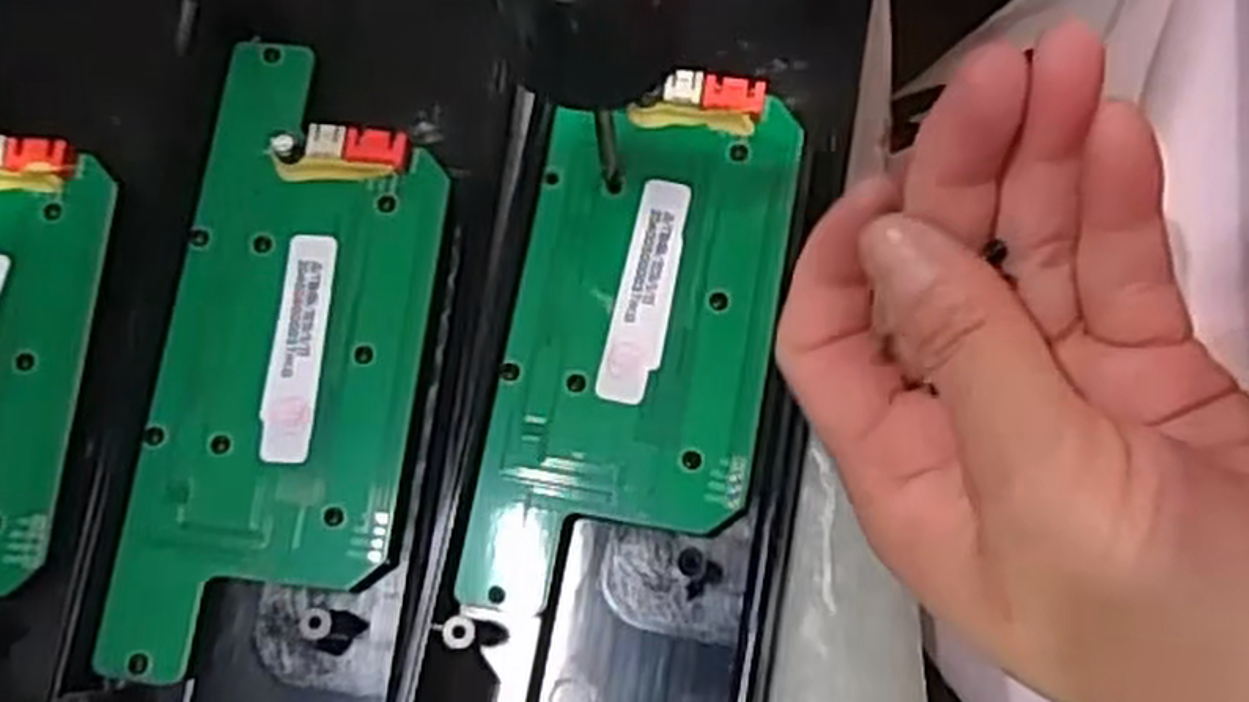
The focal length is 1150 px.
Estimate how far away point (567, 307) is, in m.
0.24
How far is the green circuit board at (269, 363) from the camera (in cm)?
23.9
